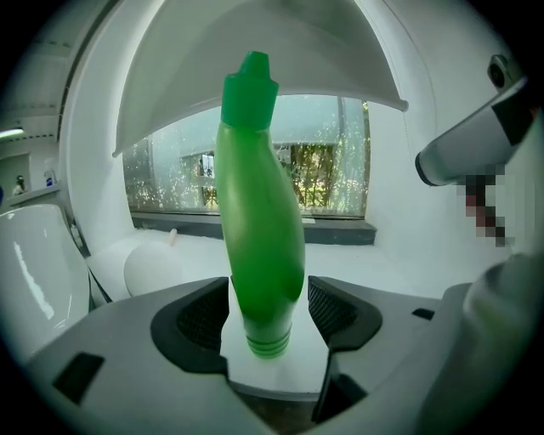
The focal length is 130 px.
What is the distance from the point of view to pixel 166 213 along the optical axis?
482 millimetres

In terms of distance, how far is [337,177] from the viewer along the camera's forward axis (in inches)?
17.68

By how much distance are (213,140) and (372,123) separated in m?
0.63

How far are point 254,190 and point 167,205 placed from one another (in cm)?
89.0

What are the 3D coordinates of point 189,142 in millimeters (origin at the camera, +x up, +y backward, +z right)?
(388, -542, -423)

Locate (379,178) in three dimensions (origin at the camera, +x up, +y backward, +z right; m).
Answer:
(0.103, -0.275, 0.288)

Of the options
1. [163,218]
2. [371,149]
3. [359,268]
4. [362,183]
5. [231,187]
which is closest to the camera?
[231,187]

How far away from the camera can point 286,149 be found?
488 mm

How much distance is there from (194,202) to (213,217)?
32.5cm

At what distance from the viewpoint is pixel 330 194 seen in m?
0.48

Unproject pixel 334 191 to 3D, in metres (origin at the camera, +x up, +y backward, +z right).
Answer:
(0.101, -0.470, 0.249)

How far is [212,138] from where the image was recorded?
519mm

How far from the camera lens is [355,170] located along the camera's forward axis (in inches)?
14.65

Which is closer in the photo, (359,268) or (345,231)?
(359,268)

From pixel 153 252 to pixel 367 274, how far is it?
545 millimetres

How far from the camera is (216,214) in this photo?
0.45 metres

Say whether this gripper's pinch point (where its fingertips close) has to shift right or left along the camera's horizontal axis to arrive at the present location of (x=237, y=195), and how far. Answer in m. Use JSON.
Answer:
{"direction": "left", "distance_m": 0.024}

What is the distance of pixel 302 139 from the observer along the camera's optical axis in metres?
0.47

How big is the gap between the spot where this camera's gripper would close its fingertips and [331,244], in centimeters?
25.2

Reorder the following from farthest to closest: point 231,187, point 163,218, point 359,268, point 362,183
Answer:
point 163,218, point 362,183, point 359,268, point 231,187

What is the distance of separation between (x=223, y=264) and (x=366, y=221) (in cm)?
41.1

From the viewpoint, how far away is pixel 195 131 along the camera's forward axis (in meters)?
0.51

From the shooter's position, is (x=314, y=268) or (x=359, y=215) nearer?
(x=314, y=268)

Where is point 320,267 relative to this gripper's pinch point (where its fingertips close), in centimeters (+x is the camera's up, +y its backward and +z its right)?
(-5.1, -14.0, 9.4)

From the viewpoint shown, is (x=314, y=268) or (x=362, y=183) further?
(x=362, y=183)

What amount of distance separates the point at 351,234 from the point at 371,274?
11.3cm

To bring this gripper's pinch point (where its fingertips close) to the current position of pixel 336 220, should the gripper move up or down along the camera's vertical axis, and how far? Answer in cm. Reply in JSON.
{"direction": "up", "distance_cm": 4.4}
